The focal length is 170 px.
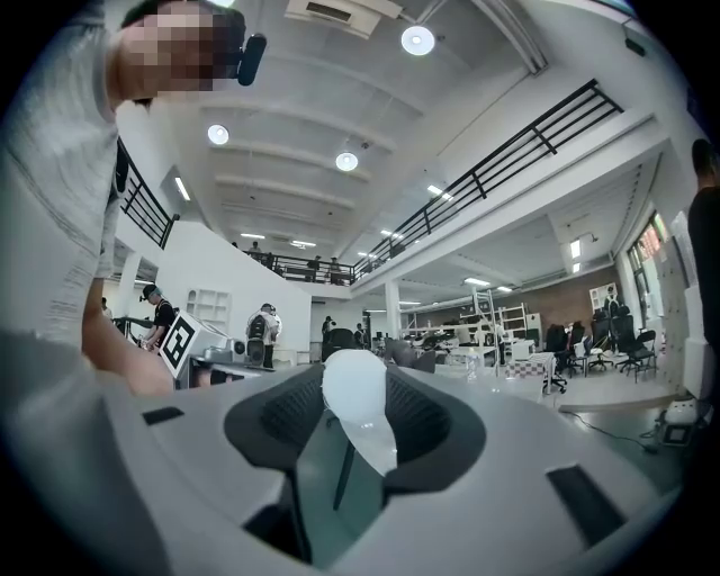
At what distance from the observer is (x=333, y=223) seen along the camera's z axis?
716.8 cm

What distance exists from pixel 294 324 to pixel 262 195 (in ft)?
16.499

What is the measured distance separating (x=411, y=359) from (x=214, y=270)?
4.364m

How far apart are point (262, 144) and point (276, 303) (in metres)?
4.612

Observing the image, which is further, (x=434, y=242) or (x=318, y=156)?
(x=318, y=156)

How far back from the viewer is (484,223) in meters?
1.979

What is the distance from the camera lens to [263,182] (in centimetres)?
494.0

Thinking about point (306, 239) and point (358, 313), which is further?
point (306, 239)

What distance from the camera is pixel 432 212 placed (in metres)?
3.138

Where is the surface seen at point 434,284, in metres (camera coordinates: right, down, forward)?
(2.348, -0.008, 4.960)

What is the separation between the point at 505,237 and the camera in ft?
7.983

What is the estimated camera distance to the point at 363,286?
533.7cm

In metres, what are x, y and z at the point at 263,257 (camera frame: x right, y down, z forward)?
(-3.421, -0.986, 5.621)

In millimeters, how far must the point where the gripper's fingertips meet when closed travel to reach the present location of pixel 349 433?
710

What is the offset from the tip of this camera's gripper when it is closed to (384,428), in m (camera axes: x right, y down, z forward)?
(0.116, 0.562, 0.486)

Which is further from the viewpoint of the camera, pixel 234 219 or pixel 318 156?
pixel 234 219

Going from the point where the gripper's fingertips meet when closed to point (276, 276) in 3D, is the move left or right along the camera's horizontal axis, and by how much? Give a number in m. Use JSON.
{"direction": "left", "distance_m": 2.026}

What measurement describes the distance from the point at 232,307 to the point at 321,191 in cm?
481.6

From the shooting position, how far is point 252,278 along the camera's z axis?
11.841 feet

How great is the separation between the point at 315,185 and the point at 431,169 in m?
3.899

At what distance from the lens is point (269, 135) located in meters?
3.560

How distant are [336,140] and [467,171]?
145.18 inches

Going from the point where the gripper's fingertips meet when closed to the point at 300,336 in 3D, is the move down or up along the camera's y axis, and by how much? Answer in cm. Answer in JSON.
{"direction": "down", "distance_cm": 121.3}

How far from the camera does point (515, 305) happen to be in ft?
15.221

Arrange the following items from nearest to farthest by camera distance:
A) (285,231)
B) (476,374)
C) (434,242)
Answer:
(476,374) → (434,242) → (285,231)

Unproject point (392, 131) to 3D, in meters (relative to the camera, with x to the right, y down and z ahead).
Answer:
(0.916, -4.200, 3.658)

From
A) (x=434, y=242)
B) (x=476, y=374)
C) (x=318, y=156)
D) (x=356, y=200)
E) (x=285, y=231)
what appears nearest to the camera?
(x=476, y=374)
